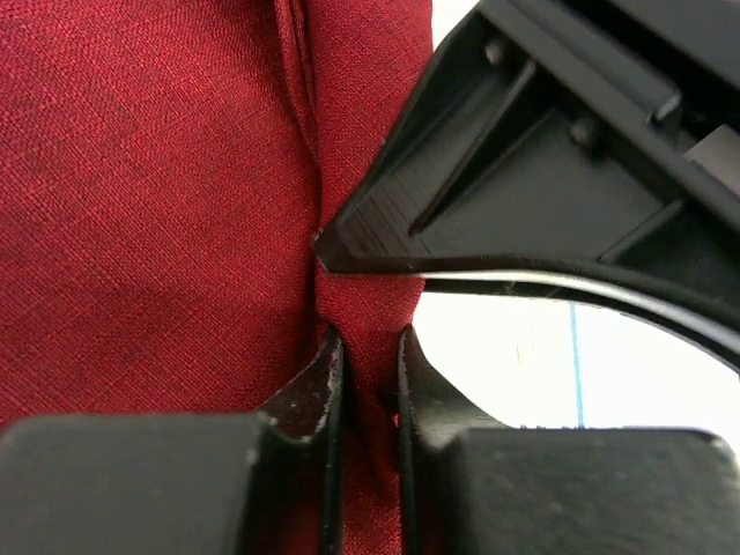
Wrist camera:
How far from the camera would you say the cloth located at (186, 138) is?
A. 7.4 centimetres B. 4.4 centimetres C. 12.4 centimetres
C
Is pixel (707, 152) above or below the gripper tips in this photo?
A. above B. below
A
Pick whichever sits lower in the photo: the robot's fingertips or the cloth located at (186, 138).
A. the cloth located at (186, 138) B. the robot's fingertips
B
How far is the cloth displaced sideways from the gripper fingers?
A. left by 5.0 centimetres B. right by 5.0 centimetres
A
